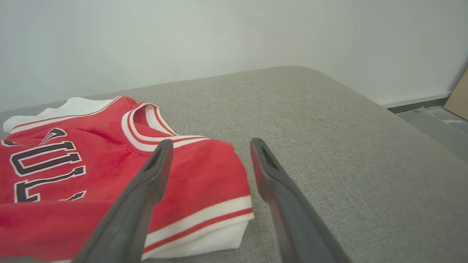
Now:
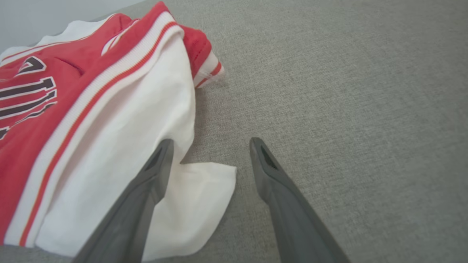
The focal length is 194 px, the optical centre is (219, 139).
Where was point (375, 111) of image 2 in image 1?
[327, 209]
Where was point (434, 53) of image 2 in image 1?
[367, 165]
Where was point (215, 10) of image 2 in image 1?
[211, 111]
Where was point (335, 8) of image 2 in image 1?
[299, 122]
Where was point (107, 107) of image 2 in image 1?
hidden
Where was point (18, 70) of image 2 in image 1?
[39, 143]
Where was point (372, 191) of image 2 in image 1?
out of view
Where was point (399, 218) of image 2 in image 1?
out of view
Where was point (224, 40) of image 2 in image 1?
[218, 139]
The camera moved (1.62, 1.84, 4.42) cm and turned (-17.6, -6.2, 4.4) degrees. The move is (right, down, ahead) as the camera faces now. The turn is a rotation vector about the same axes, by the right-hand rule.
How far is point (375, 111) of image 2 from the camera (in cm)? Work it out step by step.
Same point in image 1: (327, 209)
Lens distortion: small
Corrected for the turn = (327, 209) rotated by (17.6, 6.2, -4.4) degrees = (352, 140)
Disparity in y = 140 - 111 = 29 px
Pixels from centre = 140 - 139 = 1 px
Depth = (focal length × move down - pixels from centre × move ahead) / disparity = (194 × 1.84 - 1 × 4.42) / 29 = (356.96 - 4.42) / 29 = 352.54 / 29 = 12.2 cm
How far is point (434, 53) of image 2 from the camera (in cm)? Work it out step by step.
Same point in image 1: (367, 165)
Lens distortion: too large to triangulate
Estimated depth ≈ 13.1 cm
